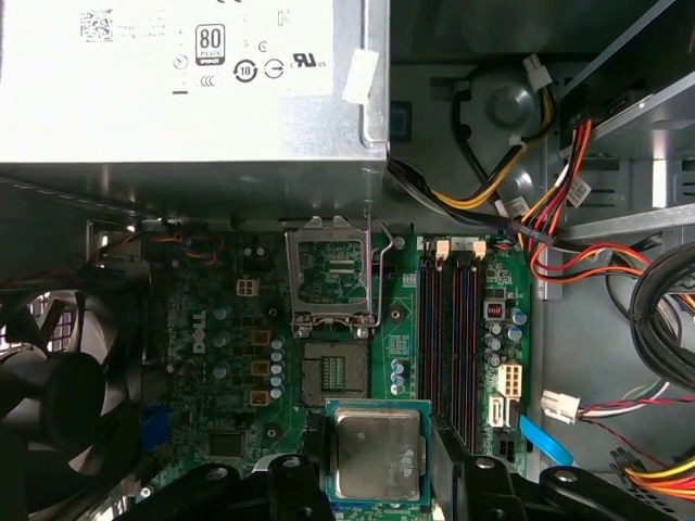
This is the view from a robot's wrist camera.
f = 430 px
* **viewer distance to the socket at column 335, row 376:** 26.1 cm
* **the round black fan at column 54, row 392 z-depth:** 15.8 cm
* **sensor-to-cpu at column 377, row 454 distance:** 14.8 cm
* **pixel column 277, row 166 z-depth:** 13.0 cm
* **depth to pixel column 502, row 257:** 25.8 cm
* **direct distance the cpu at column 377, row 454–pixel column 645, row 66:** 19.1 cm
